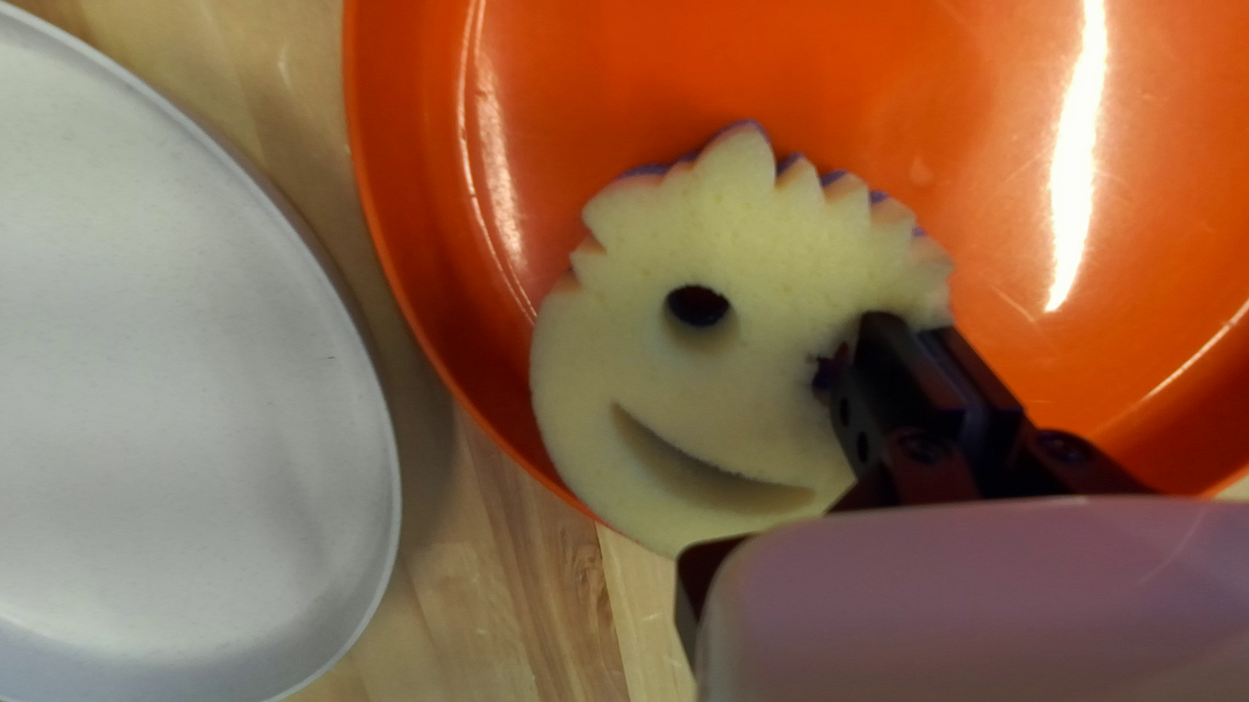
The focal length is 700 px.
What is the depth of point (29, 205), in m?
0.200
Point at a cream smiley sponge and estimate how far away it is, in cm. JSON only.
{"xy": [735, 259], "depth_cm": 15.0}
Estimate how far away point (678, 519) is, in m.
0.174
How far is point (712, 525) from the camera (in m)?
0.173
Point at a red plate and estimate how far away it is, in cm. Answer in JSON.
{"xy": [1043, 116], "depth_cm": 16.6}
